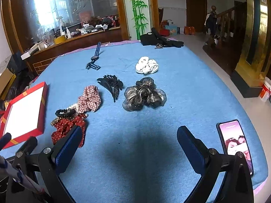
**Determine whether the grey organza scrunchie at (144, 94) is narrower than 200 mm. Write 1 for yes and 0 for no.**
1

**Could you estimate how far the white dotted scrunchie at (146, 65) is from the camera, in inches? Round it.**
15 in

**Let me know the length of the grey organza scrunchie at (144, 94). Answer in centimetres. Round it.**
10 cm

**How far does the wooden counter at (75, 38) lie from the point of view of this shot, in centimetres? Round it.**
78 cm

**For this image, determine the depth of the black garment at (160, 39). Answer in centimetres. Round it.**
60 cm

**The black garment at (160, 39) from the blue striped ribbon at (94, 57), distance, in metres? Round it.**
0.38 m

